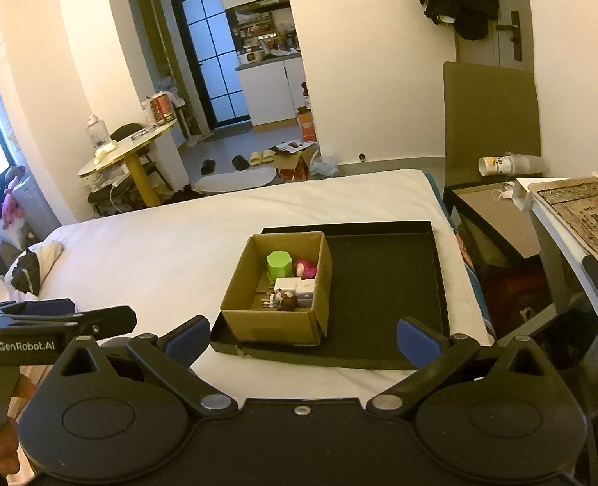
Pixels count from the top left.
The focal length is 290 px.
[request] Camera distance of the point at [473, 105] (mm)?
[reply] 704 mm
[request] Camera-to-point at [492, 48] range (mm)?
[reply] 825 mm
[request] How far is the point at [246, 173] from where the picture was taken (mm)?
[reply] 2022 mm
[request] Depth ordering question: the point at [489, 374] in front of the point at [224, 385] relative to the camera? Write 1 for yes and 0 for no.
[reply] 1
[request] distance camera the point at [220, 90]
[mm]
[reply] 2963 mm
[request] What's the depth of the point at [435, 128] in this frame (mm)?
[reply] 1519 mm
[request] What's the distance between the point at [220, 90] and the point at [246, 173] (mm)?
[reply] 1668 mm
